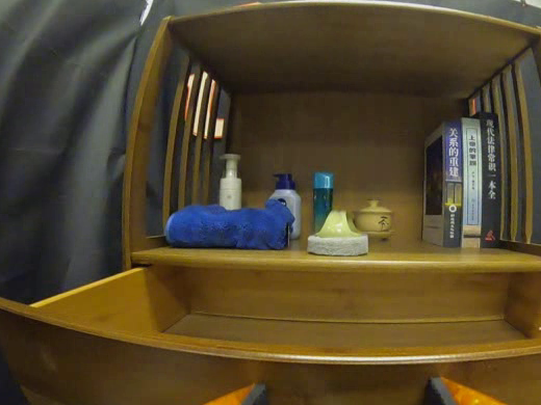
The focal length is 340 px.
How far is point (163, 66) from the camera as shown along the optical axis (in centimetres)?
45.7

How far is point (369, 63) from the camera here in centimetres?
58.1

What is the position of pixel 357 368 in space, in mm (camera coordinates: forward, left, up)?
(129, -35, -83)

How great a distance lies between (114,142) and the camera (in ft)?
4.056

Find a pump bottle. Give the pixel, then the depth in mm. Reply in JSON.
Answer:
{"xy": [231, 183], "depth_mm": 691}

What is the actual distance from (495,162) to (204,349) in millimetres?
572

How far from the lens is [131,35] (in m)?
1.323

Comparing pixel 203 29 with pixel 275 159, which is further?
pixel 275 159

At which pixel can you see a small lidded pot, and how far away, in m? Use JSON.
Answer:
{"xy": [372, 219], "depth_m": 0.629}

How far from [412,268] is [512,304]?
0.693 ft

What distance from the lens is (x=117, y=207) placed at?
1.230 meters

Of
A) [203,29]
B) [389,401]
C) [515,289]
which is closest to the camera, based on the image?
[389,401]

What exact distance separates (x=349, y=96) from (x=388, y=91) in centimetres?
9.1

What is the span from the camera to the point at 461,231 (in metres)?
0.507

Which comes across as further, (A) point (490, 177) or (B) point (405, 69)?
(B) point (405, 69)

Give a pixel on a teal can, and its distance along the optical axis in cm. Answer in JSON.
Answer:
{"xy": [323, 199], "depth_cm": 66.1}

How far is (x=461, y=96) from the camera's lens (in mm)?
660

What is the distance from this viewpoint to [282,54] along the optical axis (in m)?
0.574

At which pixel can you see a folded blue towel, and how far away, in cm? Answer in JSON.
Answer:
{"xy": [227, 227], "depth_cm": 46.1}

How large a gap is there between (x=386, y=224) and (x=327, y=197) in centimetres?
13.1

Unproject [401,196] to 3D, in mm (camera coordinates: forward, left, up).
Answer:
(707, -282, 19)
